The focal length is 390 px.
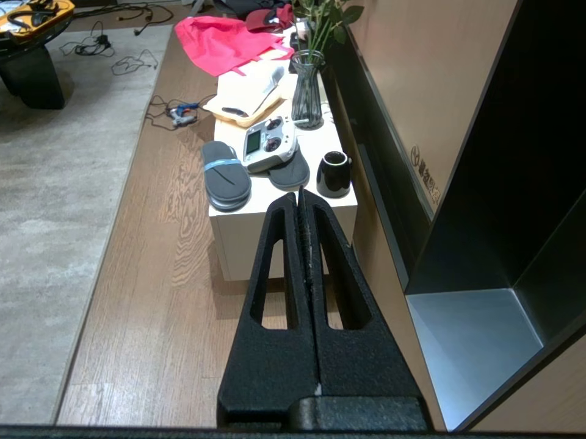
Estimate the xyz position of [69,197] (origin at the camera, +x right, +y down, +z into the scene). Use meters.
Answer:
(-0.943, -0.092, 1.563)

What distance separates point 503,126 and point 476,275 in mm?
363

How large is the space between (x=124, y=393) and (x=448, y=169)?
1.00 meters

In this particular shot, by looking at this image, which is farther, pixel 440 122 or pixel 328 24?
pixel 328 24

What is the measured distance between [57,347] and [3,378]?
159 millimetres

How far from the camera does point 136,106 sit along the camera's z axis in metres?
2.03

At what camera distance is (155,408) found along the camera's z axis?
3.351 ft

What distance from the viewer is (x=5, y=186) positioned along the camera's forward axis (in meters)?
1.60

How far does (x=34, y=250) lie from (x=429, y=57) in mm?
1439

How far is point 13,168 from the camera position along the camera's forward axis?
66.50 inches

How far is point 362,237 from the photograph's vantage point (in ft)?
3.88

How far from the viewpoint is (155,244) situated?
4.611 ft

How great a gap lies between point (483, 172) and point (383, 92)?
1.266 ft

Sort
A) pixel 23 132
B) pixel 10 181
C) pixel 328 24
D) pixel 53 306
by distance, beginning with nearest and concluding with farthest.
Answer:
pixel 328 24 < pixel 53 306 < pixel 10 181 < pixel 23 132

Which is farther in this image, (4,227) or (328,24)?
(4,227)

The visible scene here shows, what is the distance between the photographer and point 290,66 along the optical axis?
4.676 feet

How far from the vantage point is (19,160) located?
1.73m

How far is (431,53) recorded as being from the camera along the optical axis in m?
0.66

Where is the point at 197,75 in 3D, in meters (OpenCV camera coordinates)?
(-0.569, -0.849, 2.252)

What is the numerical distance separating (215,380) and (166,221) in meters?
0.67

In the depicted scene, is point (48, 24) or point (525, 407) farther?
point (48, 24)

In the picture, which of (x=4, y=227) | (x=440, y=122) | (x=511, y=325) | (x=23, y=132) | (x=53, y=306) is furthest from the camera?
(x=23, y=132)

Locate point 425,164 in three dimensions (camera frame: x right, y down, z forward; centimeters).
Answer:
(23.8, -10.0, 72.3)
